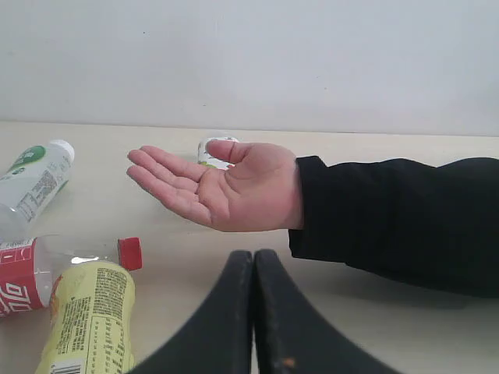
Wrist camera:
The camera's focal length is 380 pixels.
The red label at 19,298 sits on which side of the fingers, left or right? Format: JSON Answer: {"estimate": "left"}
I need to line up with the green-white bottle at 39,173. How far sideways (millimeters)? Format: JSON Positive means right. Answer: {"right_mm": -234}
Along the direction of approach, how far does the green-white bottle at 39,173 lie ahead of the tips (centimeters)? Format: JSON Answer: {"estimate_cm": 31.2}
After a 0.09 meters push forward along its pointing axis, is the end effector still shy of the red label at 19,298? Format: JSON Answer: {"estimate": true}
